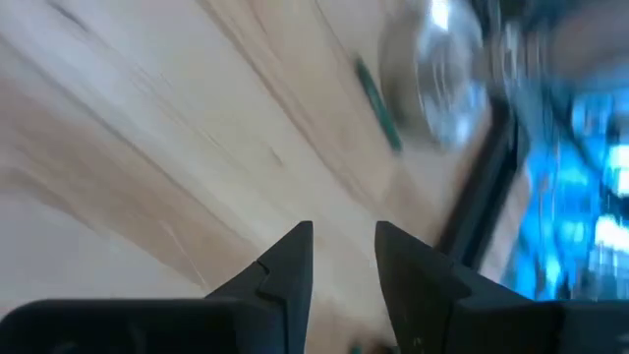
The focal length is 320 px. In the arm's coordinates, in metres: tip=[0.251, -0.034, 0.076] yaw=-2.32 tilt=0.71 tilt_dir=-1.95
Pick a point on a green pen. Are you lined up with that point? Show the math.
Green pen: pixel (378, 103)
Spot straight below the gripper: (228, 194)
Error right in the picture ≈ 0.134 m
Error up in the picture ≈ 0.062 m
Picture right, in the arm's axes = (cos(yaw), sin(yaw)) = (cos(-2.32), sin(-2.32)) = (-0.681, -0.732)
Picture up, in the arm's axes = (-sin(yaw), cos(yaw)) = (0.732, -0.681)
Move = error right × picture right + error up × picture up = 0.134 × (-0.681, -0.732) + 0.062 × (0.732, -0.681) = (-0.046, -0.140) m
Goal = tip + move = (0.251, -0.034) + (-0.046, -0.140) = (0.205, -0.174) m
Length of the move = √((-0.046)² + (-0.140)²) = 0.147 m
Lined up (within 0.02 m)? 0.147 ≥ 0.02, so no
